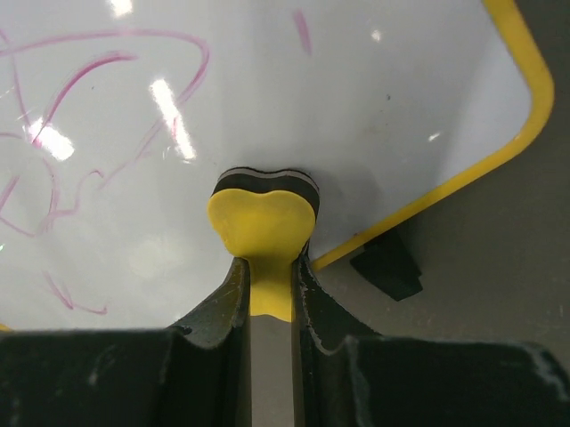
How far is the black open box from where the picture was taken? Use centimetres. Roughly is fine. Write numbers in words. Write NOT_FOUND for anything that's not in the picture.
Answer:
NOT_FOUND
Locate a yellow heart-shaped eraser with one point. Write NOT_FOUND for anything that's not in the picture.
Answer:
(263, 223)
